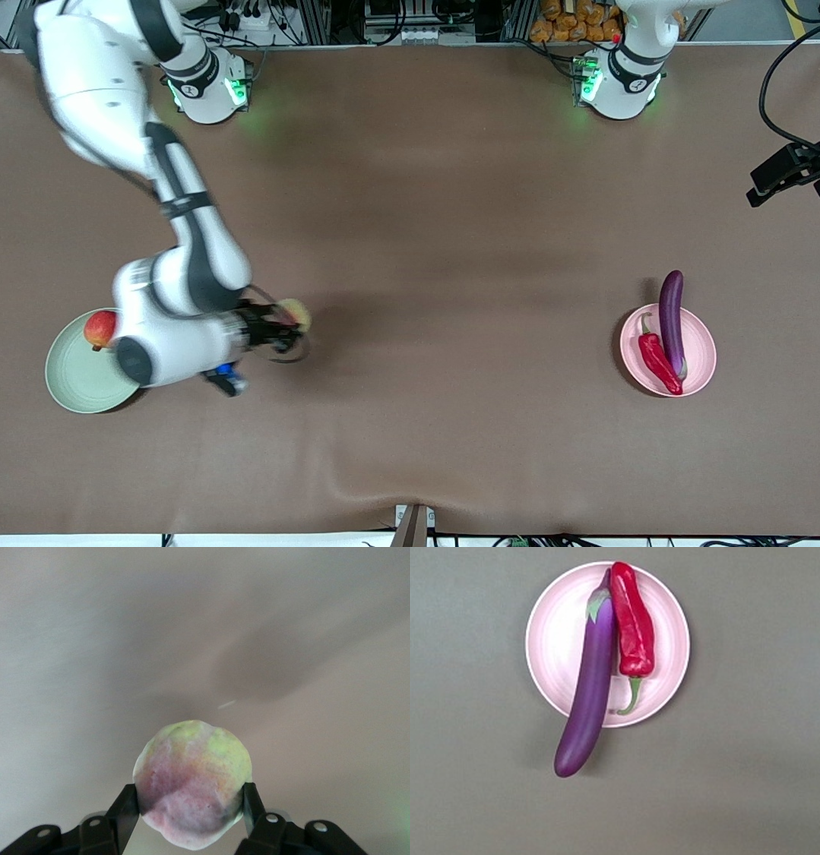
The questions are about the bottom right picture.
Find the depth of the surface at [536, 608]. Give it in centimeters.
Roughly 60.2 centimeters from the viewpoint.
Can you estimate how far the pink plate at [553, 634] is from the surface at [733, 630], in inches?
It's about 8.9 inches.
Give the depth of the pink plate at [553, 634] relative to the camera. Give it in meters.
That's 0.623 meters.
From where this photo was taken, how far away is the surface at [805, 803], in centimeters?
Close to 62.1 centimeters.
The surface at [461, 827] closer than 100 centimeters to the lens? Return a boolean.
true
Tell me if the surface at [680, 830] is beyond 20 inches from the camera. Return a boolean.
true
